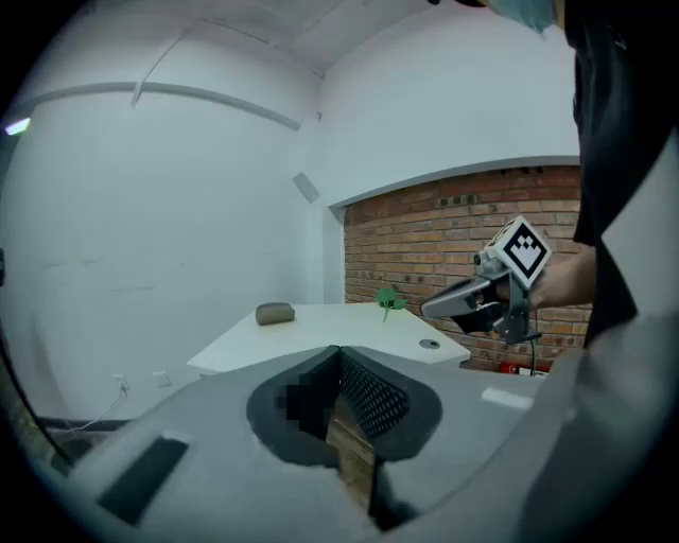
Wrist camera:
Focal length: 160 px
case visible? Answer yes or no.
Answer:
Yes
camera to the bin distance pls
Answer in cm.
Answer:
This photo doesn't show any bin.
